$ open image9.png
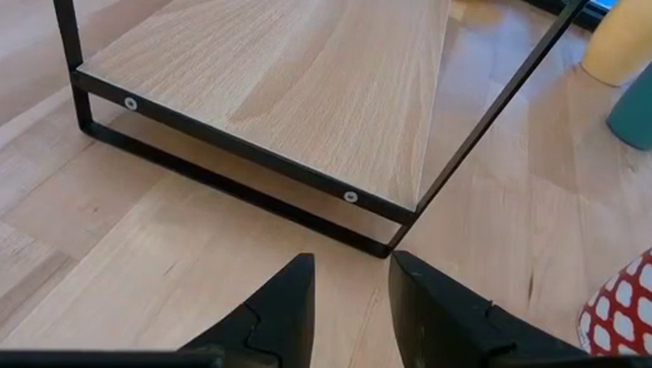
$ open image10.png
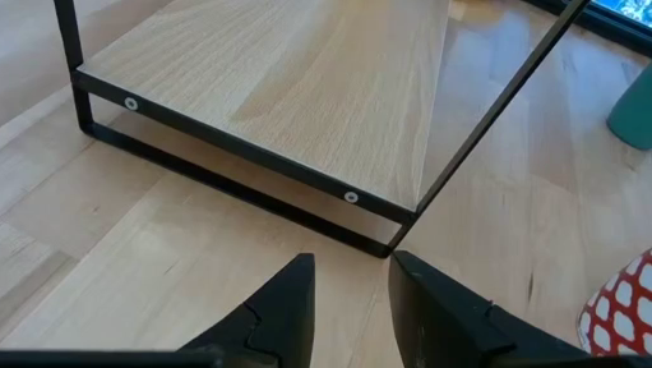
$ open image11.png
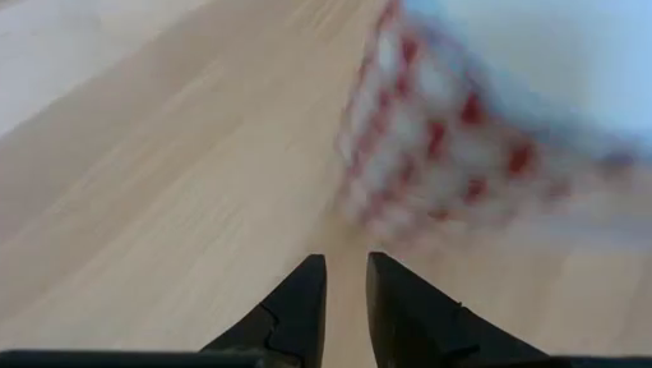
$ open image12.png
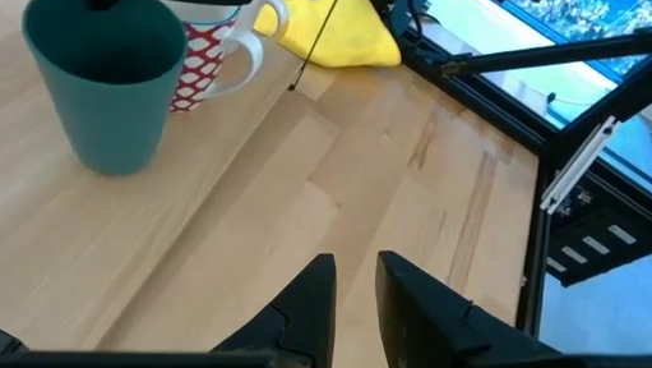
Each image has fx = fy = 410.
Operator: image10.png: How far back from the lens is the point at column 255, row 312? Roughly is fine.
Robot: Maybe 7 cm.
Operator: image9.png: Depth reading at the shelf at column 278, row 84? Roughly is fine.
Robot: Around 26 cm.
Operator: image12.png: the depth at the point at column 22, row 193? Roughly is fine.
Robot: It's about 29 cm away.
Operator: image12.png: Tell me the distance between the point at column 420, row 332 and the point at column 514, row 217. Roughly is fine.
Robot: Looks like 56 cm.
